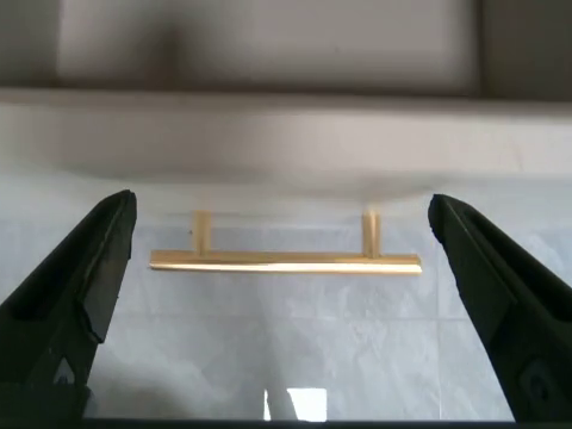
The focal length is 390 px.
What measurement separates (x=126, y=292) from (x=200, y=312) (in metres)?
0.13

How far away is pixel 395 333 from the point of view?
668 mm

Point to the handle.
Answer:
[286, 261]

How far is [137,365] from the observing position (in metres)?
0.63

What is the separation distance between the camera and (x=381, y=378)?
2.157ft

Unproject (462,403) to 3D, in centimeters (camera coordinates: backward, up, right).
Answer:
(-66.7, -31.6, 29.4)

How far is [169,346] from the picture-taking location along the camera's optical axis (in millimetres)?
641

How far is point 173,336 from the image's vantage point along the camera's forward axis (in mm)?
642

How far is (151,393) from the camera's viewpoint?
62.8 centimetres

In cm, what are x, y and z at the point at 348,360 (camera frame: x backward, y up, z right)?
(-65.6, -24.4, 10.3)

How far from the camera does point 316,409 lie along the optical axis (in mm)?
646

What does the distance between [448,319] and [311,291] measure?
0.788 feet

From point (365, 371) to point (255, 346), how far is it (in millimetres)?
187

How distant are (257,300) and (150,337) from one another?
0.19 meters

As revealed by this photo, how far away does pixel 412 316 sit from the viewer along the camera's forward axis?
675mm
